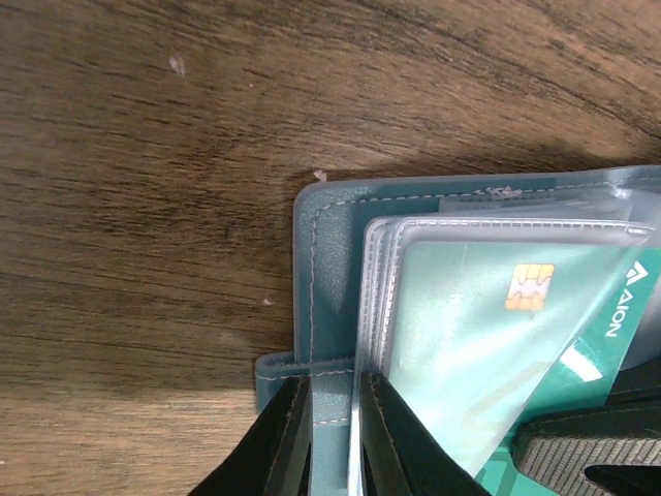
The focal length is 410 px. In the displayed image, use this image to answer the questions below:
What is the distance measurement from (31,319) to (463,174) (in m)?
0.090

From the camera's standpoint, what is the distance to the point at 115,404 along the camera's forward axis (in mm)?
89

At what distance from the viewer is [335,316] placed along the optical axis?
3.56 inches

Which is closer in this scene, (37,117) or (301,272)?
(37,117)

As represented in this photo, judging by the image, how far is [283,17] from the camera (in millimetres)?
64

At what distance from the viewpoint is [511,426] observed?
0.102 meters

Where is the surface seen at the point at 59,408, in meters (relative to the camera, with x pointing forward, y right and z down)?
(0.085, -0.059, 0.033)

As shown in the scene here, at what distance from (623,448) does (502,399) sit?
28 mm

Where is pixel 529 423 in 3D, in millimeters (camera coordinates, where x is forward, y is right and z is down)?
(100, 49, 43)

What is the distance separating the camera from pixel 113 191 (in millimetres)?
68

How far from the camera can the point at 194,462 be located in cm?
10.5

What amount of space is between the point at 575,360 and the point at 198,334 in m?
0.085

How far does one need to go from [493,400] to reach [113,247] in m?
0.090

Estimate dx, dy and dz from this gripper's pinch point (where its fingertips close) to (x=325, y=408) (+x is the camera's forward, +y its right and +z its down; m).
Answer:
(0.005, -0.003, 0.004)

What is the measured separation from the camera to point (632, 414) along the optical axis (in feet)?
0.309

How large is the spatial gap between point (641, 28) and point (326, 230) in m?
0.078

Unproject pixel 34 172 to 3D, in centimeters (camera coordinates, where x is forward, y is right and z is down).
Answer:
(6.3, -4.7, -1.3)

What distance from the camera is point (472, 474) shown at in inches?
4.27

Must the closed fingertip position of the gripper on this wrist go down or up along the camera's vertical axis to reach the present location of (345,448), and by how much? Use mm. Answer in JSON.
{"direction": "down", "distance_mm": 19}

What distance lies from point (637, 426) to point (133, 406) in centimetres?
11.5

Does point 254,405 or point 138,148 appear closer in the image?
point 138,148

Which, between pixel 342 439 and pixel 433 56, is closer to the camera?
pixel 433 56

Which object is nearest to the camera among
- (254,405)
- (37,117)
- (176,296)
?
(37,117)

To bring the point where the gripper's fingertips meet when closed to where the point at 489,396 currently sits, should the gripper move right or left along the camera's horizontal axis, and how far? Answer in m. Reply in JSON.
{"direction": "right", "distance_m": 0.037}

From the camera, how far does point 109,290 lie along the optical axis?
76 mm

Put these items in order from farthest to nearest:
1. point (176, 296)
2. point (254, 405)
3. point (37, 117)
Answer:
point (254, 405) > point (176, 296) > point (37, 117)

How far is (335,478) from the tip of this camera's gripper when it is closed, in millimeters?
34
